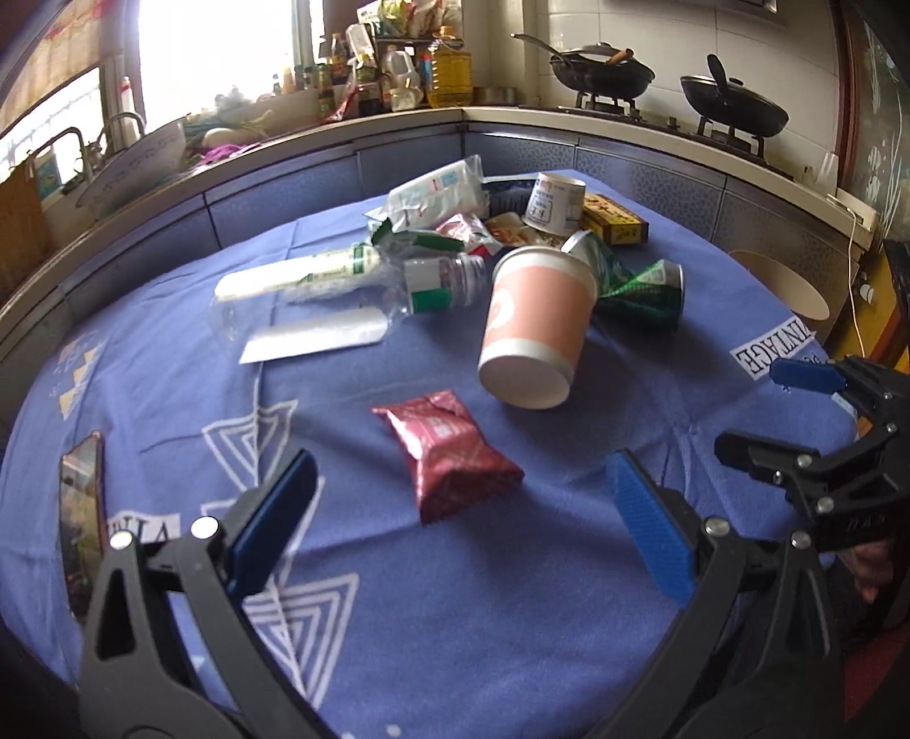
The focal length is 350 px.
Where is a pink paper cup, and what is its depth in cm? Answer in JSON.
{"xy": [538, 327], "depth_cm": 18.3}
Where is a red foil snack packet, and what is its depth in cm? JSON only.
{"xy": [450, 449], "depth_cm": 15.7}
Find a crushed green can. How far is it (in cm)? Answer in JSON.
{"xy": [637, 290], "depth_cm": 22.3}
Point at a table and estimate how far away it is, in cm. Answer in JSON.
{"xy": [455, 626], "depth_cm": 13.0}
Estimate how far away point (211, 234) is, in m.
0.570
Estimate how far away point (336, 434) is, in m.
0.203
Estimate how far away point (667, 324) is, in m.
0.226
